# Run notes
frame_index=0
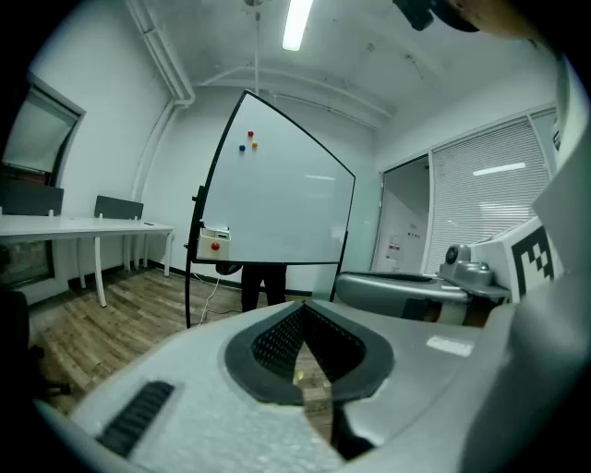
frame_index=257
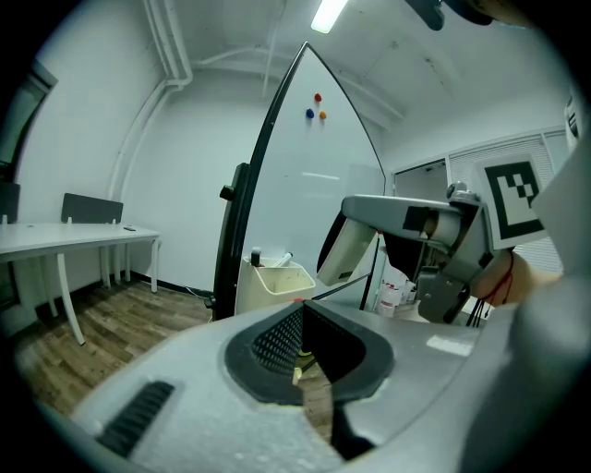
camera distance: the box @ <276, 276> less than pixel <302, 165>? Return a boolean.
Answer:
True
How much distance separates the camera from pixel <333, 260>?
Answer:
The distance between the lens and pixel <333, 260> is 0.16 m.
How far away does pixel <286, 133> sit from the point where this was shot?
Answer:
Pixel <286, 133> appears at a camera distance of 0.28 m.
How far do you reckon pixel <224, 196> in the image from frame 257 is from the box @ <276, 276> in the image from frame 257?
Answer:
The straight-line distance between pixel <224, 196> in the image from frame 257 and the box @ <276, 276> in the image from frame 257 is 0.17 m.
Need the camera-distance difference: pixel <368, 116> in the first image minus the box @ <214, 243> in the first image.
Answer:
Measured from the camera, pixel <368, 116> in the first image sits behind the box @ <214, 243> in the first image by 1.58 m.
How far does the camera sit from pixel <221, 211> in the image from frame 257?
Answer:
In camera coordinates, pixel <221, 211> in the image from frame 257 has a depth of 1.56 m.
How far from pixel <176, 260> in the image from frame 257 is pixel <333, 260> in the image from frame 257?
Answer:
In the real scene, pixel <333, 260> in the image from frame 257 and pixel <176, 260> in the image from frame 257 are separated by 2.05 m, point to point.
